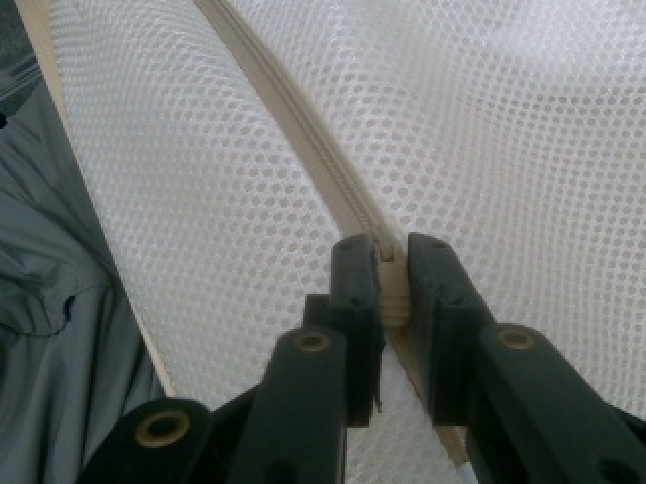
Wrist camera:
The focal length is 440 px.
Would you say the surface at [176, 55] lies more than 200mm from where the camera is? No.
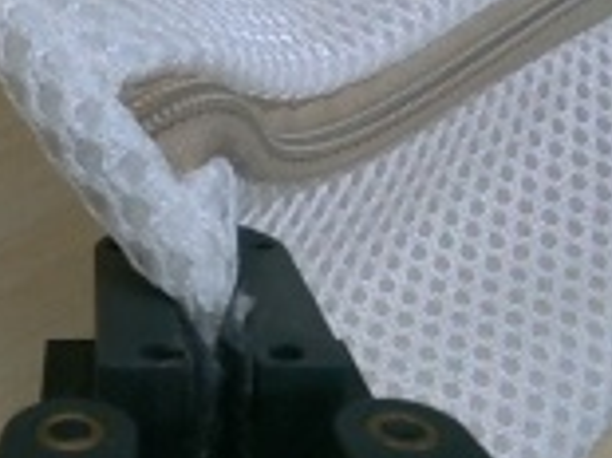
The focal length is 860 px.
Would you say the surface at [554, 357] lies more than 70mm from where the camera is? Yes.
